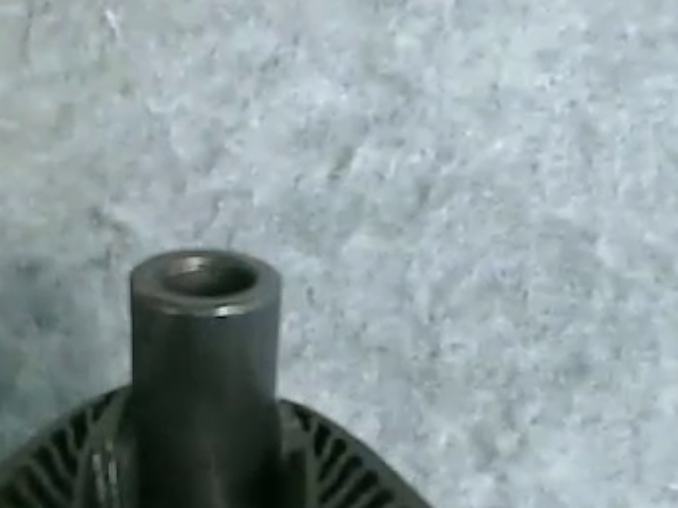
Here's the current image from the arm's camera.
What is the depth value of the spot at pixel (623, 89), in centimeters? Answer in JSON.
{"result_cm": 21.9}

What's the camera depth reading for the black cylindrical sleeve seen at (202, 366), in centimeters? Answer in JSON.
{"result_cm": 10.6}

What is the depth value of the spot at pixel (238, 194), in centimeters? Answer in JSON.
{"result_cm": 19.3}

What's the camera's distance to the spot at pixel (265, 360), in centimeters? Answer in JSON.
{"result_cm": 11.1}

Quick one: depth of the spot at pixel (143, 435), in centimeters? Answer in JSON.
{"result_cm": 11.1}

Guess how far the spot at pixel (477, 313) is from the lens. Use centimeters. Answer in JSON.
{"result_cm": 18.7}

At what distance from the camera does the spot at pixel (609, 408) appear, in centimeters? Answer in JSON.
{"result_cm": 18.1}

